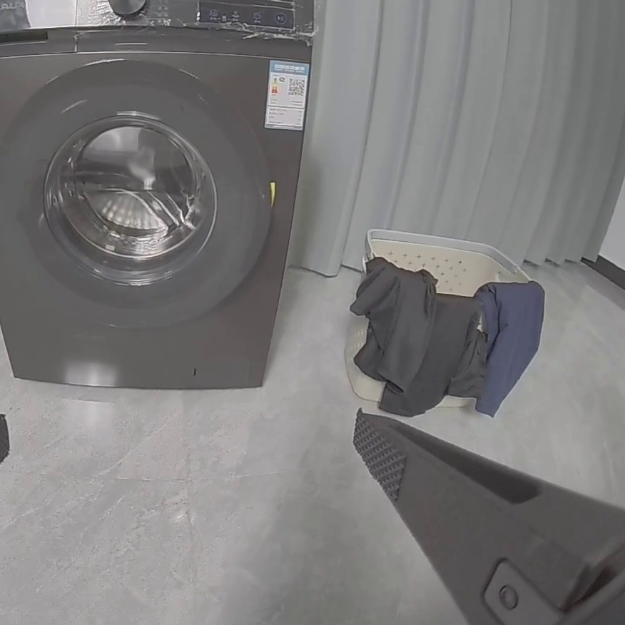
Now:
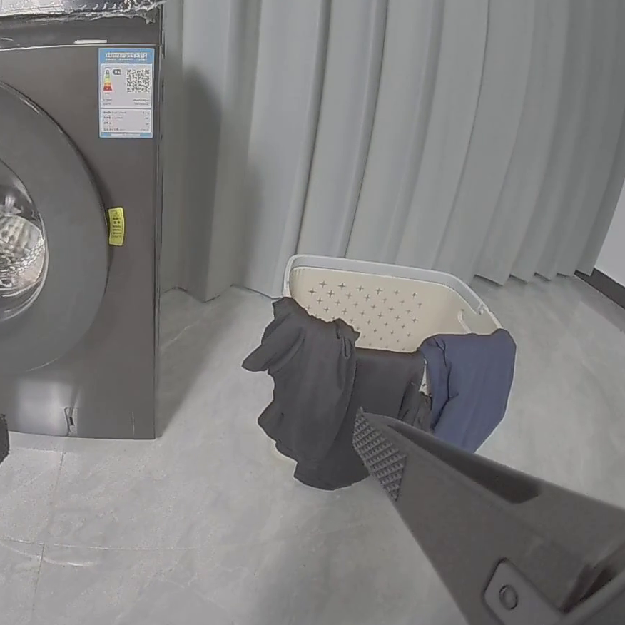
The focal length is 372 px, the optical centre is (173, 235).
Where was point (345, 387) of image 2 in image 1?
[430, 320]
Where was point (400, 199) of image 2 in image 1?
[435, 189]
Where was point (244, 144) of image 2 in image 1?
[308, 140]
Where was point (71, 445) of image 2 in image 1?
[189, 396]
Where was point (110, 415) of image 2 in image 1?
[232, 365]
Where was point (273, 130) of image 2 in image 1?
[333, 128]
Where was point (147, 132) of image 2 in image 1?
[299, 126]
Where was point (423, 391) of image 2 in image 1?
[479, 329]
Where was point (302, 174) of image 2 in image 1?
[357, 166]
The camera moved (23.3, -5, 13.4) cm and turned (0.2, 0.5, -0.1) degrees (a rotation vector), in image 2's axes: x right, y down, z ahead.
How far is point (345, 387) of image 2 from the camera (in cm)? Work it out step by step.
Same point in image 1: (430, 320)
Lens distortion: too large to triangulate
Depth by eye ≈ 47.5 cm
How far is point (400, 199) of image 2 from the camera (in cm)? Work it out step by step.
Same point in image 1: (435, 189)
Lens distortion: too large to triangulate
Depth by eye ≈ 106.3 cm
